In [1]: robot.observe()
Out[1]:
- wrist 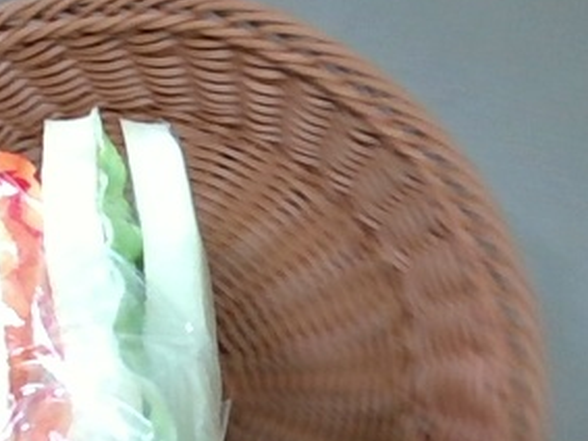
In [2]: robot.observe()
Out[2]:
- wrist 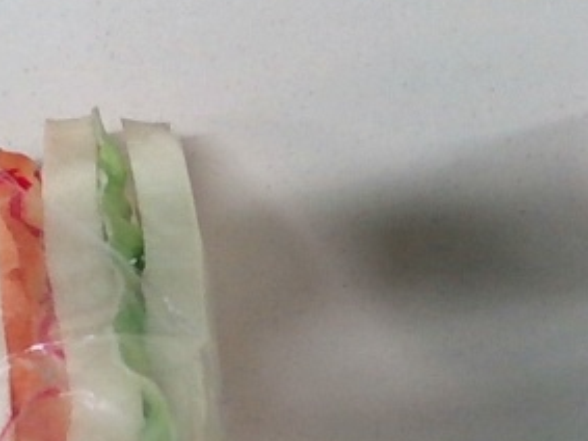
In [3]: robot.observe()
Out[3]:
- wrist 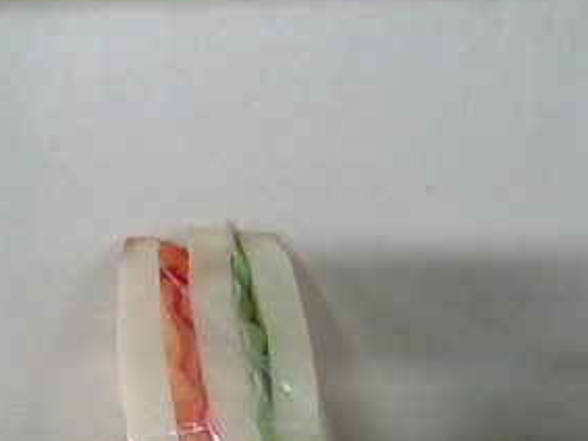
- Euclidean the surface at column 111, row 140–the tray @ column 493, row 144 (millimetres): 107
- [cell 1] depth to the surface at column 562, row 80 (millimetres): 337
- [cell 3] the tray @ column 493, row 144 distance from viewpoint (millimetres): 232
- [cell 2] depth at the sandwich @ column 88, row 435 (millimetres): 115
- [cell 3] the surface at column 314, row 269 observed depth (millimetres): 236
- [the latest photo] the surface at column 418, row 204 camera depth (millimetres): 234
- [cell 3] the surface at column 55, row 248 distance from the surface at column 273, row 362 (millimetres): 78
